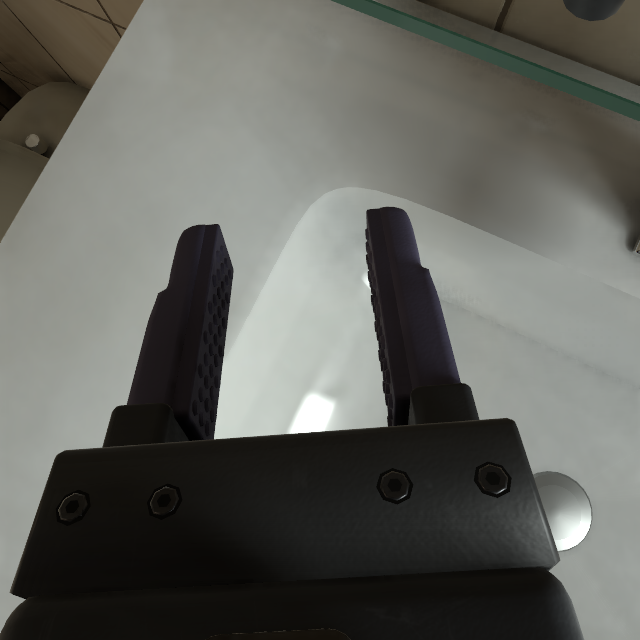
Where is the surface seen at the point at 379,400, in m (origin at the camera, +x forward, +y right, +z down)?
(0.385, 0.047, 0.064)

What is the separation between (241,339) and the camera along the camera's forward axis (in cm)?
31.1

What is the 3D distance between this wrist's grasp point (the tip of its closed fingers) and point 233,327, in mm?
186

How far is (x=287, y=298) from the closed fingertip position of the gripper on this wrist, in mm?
207

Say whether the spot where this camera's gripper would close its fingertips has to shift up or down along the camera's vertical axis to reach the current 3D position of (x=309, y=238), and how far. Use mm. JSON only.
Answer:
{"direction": "up", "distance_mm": 35}

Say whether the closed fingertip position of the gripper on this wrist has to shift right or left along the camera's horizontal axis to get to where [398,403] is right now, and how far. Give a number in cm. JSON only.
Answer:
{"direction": "right", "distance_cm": 2.0}

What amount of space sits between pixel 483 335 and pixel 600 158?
5.79 inches

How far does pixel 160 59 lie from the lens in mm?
335

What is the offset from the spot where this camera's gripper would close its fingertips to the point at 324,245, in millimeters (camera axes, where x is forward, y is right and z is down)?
(218, 9, -32)

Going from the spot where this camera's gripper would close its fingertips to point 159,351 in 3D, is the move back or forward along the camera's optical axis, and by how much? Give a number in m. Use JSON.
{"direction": "back", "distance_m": 0.032}

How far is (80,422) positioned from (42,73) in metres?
0.813

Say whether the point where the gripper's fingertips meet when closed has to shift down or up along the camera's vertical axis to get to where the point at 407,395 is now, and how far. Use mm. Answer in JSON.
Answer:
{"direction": "down", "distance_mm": 34}

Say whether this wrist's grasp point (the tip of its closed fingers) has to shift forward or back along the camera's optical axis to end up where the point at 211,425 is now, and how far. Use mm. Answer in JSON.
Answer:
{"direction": "back", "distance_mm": 30}

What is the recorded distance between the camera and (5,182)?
0.744m

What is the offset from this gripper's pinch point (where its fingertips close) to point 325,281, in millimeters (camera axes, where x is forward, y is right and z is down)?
(232, 10, -8)

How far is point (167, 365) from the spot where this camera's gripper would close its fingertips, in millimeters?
51

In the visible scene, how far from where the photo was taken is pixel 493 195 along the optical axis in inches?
12.05

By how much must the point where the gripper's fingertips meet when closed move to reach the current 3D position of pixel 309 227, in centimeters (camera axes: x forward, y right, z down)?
(19.8, -0.1, -4.1)

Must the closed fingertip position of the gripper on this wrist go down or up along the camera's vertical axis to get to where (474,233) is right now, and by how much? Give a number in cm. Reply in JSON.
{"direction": "up", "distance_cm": 3.5}

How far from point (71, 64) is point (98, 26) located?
0.652 ft
